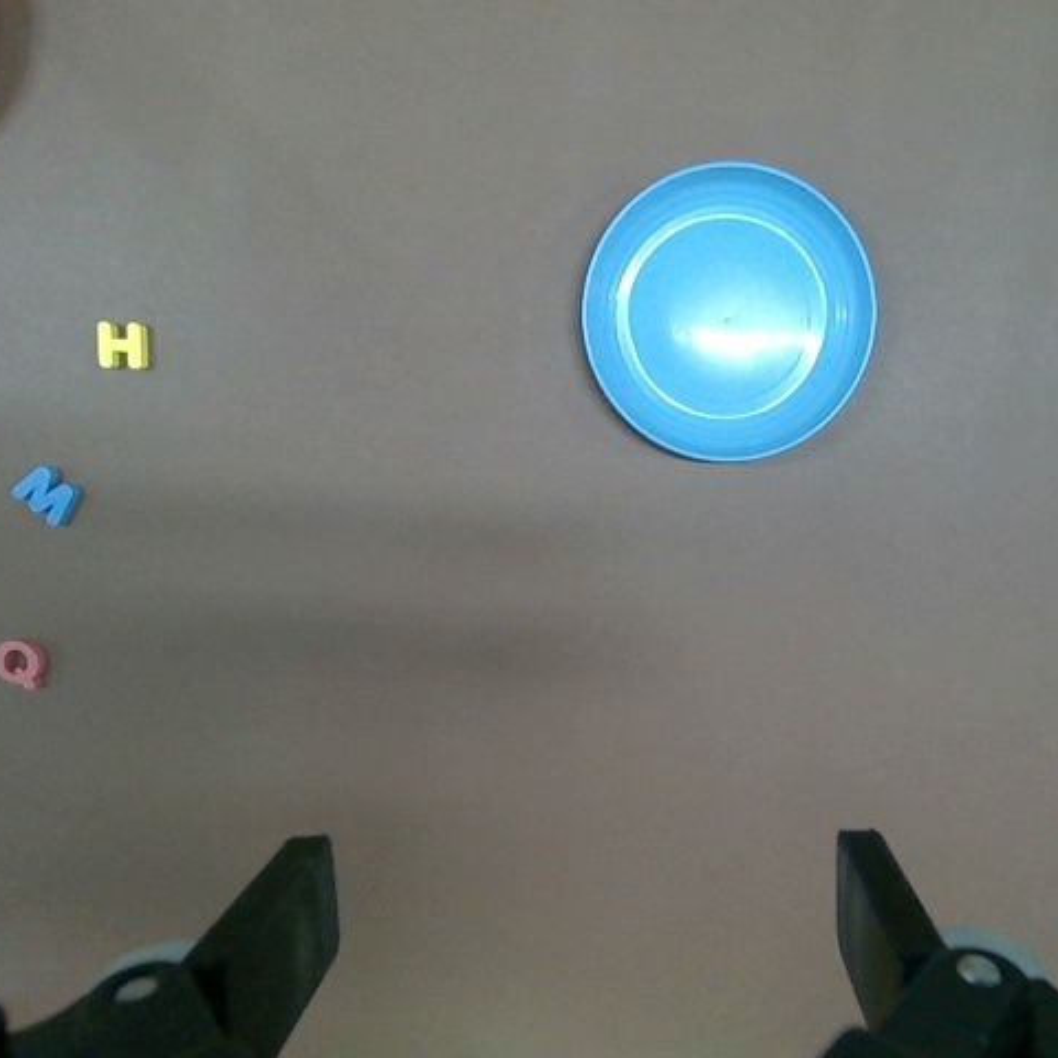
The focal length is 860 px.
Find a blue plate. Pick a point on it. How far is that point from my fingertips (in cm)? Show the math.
Where the fingertips would meet: pixel (587, 842), depth ≈ 16.4 cm
Blue plate: pixel (730, 307), depth ≈ 58.7 cm
Forward = object depth - fingertip depth = 58.7 - 16.4 = 42.3 cm
Right of the fingertips ≈ 7.0 cm
Down from the fingertips ≈ -21.5 cm
Distance = sqrt(forward^2 + right^2 + down^2) = sqrt(42.3^2 + 7.0^2 + (-21.5)^2) = 48.0 cm
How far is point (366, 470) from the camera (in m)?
0.606
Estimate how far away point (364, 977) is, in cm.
65.4
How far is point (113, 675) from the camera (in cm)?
62.4
